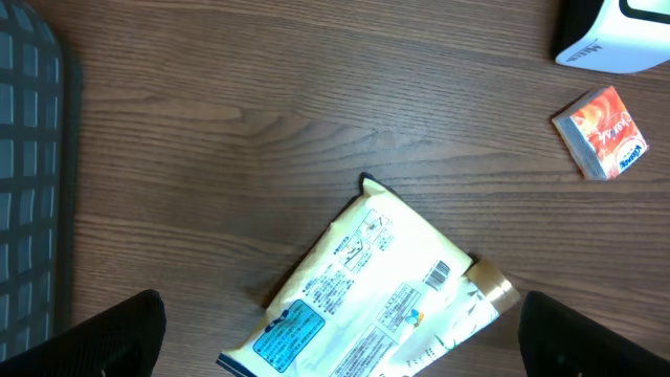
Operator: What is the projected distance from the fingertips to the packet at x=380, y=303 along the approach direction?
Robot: About 6.3 in, forward only.
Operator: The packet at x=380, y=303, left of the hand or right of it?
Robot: Right, that's it.
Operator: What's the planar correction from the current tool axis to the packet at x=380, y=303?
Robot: The gripper should go 1.6 in to the right and 6.1 in down.
